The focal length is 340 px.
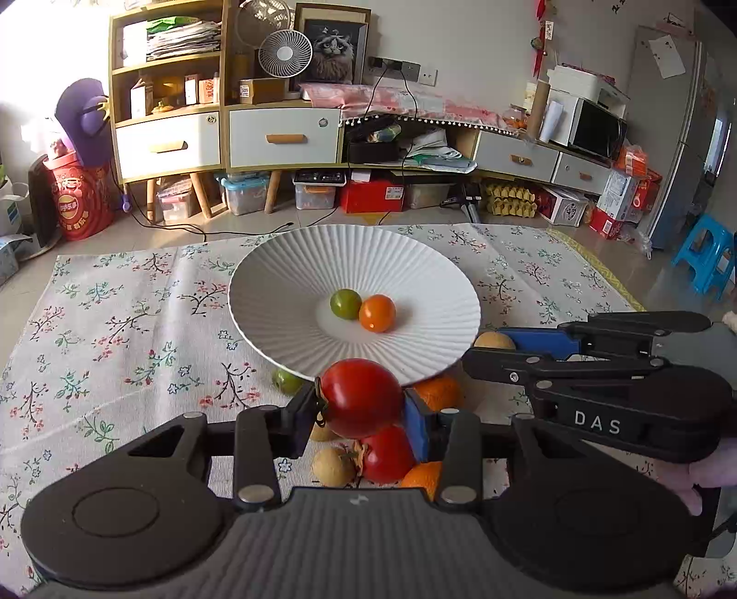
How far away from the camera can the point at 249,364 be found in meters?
0.255

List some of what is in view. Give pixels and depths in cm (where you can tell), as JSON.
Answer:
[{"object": "orange tomato", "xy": [377, 312], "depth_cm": 27.9}, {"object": "red tomato", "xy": [361, 397], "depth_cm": 13.3}, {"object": "green fruit", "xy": [286, 381]}, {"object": "green tomato", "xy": [346, 302], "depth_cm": 29.0}, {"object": "white ribbed plate", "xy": [286, 294], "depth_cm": 29.8}]

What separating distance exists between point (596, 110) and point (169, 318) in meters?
1.753

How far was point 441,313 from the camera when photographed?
0.953ft

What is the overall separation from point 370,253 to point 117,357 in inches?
10.38

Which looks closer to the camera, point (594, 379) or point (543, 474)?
point (543, 474)

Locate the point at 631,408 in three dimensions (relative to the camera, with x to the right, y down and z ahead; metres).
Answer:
(0.093, 0.032, 0.085)

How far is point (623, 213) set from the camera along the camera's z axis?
1.405m

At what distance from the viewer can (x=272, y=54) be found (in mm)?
876

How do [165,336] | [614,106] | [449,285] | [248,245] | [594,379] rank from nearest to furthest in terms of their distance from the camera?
[594,379] < [165,336] < [449,285] < [248,245] < [614,106]

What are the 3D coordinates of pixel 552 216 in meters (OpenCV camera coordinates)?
(0.956, -0.487, 1.444)

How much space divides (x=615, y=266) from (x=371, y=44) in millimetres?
1447

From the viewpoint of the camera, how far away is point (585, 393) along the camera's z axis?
0.106 metres

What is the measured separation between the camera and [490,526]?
0.050 meters

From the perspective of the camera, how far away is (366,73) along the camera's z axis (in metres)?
1.101

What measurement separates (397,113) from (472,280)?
0.902m

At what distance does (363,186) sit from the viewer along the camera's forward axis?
117.3cm

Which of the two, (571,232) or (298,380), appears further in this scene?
(571,232)
